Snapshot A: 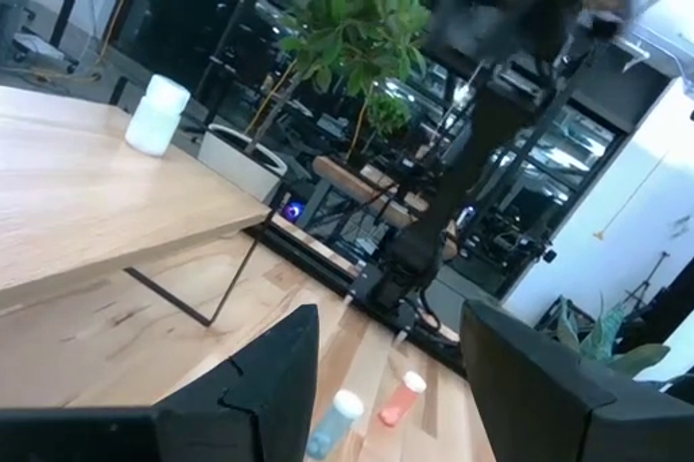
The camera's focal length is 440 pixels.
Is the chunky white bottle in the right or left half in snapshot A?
Left.

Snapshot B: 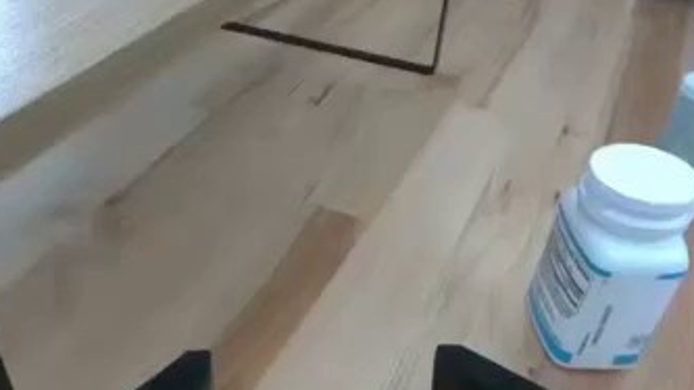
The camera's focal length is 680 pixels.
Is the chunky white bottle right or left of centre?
Right.

